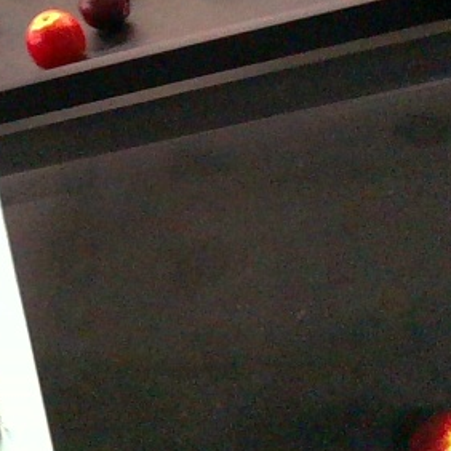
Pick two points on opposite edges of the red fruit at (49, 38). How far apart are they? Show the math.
Real span ≈ 8.9 cm
Edges: (28, 45), (81, 29)
Span in the image = √((81 - 28)² + (45 - 29)²) = 55 px
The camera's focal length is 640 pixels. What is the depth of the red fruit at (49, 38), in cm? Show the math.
Depth = focal length × real span / span in the image = 640 × 8.9 / 55 = 103.6 cm
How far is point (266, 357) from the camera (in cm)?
57.9
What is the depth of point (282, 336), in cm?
58.9
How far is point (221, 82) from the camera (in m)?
0.773
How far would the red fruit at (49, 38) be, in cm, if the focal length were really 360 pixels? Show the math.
Depth = focal length × real span / span in the image = 360 × 8.9 / 55 = 58.3 cm
